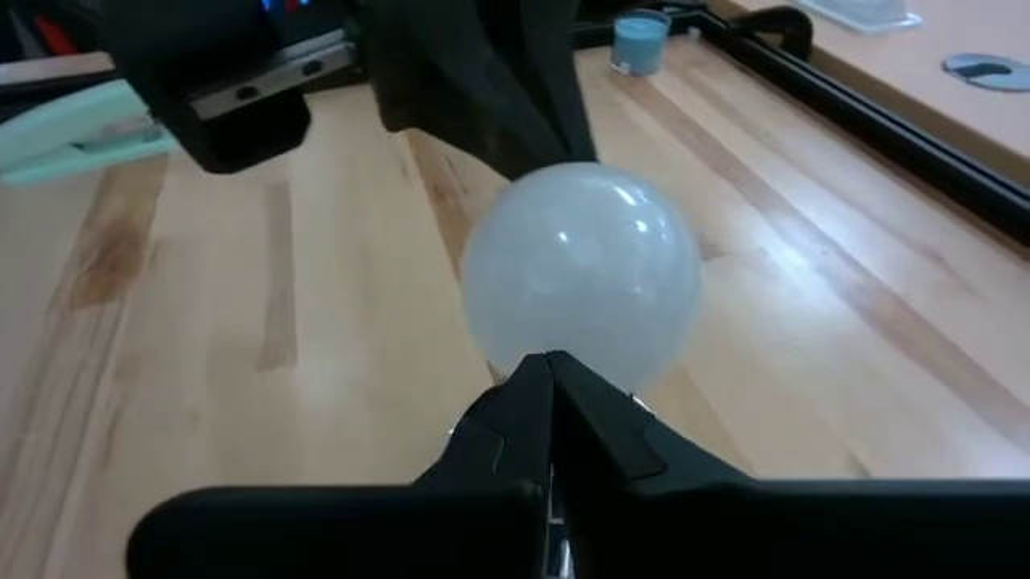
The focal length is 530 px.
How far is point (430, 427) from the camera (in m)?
0.241
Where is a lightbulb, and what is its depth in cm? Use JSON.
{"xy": [581, 271], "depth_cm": 12.9}
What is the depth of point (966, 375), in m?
0.254
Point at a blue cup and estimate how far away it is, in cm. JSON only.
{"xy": [641, 24], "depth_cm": 47.7}
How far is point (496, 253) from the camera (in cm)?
13.8
